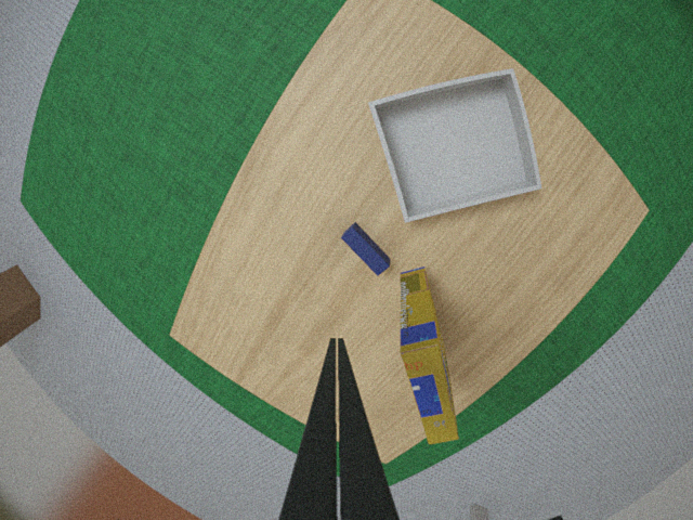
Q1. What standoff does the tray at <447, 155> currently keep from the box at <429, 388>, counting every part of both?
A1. ~59 mm

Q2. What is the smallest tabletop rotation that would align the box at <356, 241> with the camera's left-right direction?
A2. ~46 deg

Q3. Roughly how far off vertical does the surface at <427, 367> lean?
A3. ~90 deg

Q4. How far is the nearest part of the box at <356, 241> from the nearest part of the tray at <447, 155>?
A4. ~41 mm

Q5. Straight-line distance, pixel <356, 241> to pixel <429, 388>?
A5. ~153 mm

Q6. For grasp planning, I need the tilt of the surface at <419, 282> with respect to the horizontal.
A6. ~90 deg

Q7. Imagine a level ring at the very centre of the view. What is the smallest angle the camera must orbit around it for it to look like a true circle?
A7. ~23 deg

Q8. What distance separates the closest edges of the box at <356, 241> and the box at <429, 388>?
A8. ~19 mm

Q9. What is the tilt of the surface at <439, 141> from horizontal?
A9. ~0 deg

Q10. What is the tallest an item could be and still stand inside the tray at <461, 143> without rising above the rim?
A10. ~28 mm

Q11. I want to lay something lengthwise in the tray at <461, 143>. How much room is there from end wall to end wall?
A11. ~126 mm

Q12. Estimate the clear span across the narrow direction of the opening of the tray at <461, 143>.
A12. ~103 mm

